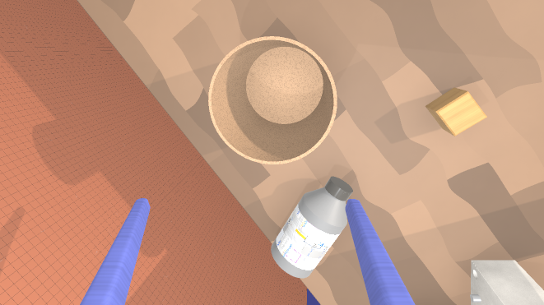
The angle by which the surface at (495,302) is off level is 90°.
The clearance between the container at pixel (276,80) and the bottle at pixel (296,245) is 7.0 centimetres.
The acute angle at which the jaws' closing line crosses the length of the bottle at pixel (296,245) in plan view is 64°.
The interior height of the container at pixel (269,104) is 12.0 centimetres.
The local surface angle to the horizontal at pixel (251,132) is 88°.
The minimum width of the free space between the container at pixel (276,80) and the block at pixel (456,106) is 11.0 centimetres.
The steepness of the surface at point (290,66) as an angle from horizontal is 0°.
